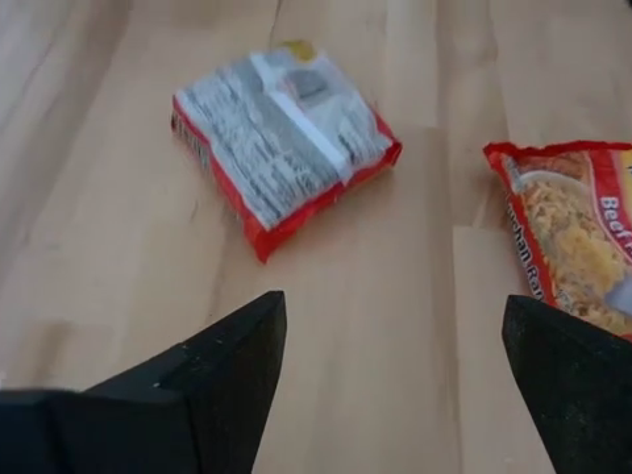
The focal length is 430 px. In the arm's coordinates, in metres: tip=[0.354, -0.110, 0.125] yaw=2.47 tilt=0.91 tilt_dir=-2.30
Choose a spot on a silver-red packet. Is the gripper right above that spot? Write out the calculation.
Silver-red packet: pixel (283, 125)
Going straight down, the gripper lands at: (362, 409)
Gap right in the picture ≈ -0.051 m
Gap up in the picture ≈ 0.149 m
Picture right, in the arm's axes = (cos(yaw), sin(yaw)) = (cos(2.47), sin(2.47)) = (-0.783, 0.622)
Picture up, in the arm's axes = (-sin(yaw), cos(yaw)) = (-0.622, -0.783)
Move = gap right × picture right + gap up × picture up = -0.051 × (-0.783, 0.622) + 0.149 × (-0.622, -0.783) = (-0.053, -0.148) m
Target = tip + move = (0.354, -0.110) + (-0.053, -0.148) = (0.301, -0.258) m
Length of the move = √((-0.053)² + (-0.148)²) = 0.157 m
Lined up (within 0.02 m)? 0.157 ≥ 0.02, so no
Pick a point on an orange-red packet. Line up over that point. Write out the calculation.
Orange-red packet: pixel (623, 246)
Going straight down, the gripper lands at: (362, 409)
Gap right in the picture ≈ 0.135 m
Gap up in the picture ≈ 0.076 m
Picture right, in the arm's axes = (cos(yaw), sin(yaw)) = (cos(2.47), sin(2.47)) = (-0.783, 0.622)
Picture up, in the arm's axes = (-sin(yaw), cos(yaw)) = (-0.622, -0.783)
Move = gap right × picture right + gap up × picture up = 0.135 × (-0.783, 0.622) + 0.076 × (-0.622, -0.783) = (-0.153, 0.024) m
Target = tip + move = (0.354, -0.110) + (-0.153, 0.024) = (0.201, -0.086) m
Length of the move = √((-0.153)² + 0.024²) = 0.155 m
Already lined up (within 0.02 m)? 0.155 ≥ 0.02, so no
